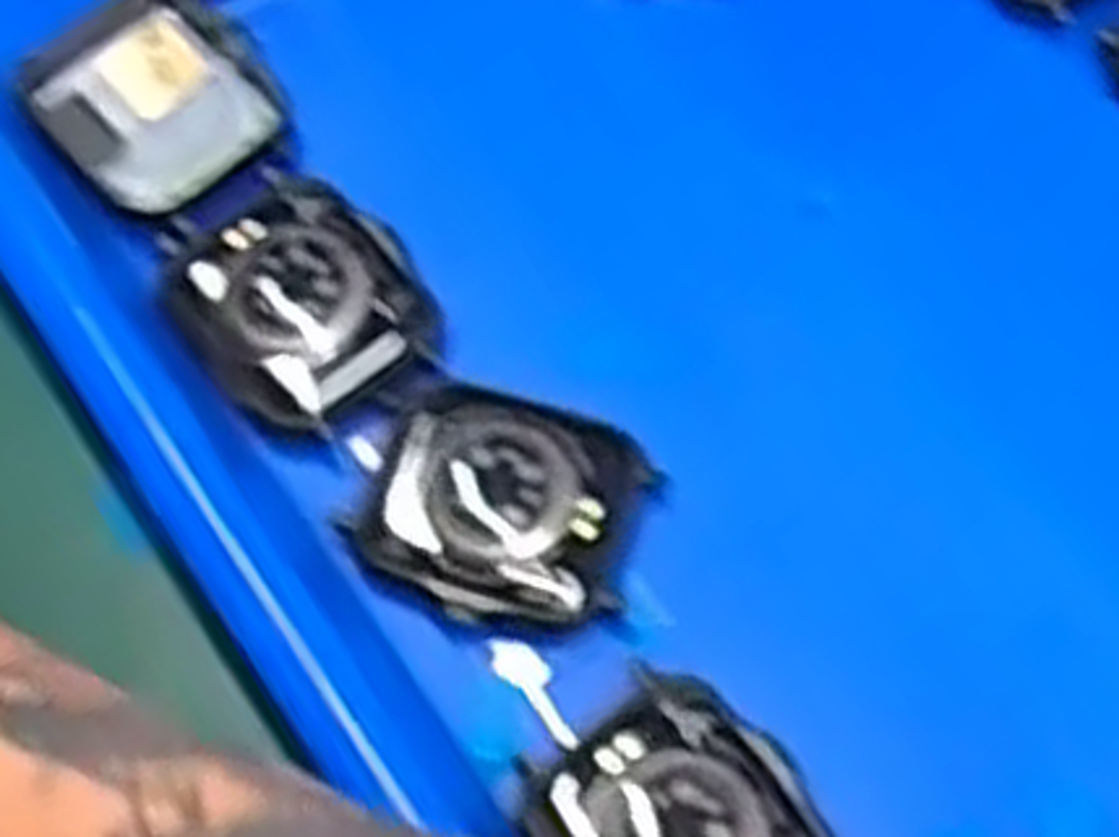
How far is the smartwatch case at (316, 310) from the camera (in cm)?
34.9
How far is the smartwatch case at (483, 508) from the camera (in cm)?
33.1
